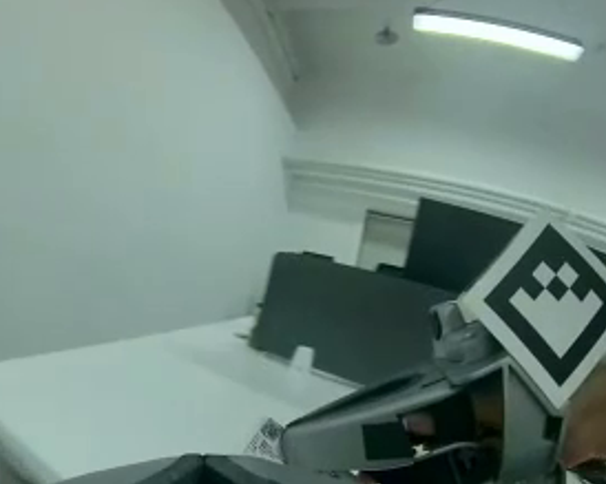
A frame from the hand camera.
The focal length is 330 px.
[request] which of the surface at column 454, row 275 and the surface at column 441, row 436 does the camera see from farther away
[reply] the surface at column 454, row 275
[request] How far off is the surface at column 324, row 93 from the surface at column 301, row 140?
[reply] 0.62 metres
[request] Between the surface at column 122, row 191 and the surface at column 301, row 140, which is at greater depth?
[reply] the surface at column 301, row 140
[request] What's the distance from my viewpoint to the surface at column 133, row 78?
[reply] 1.31 metres
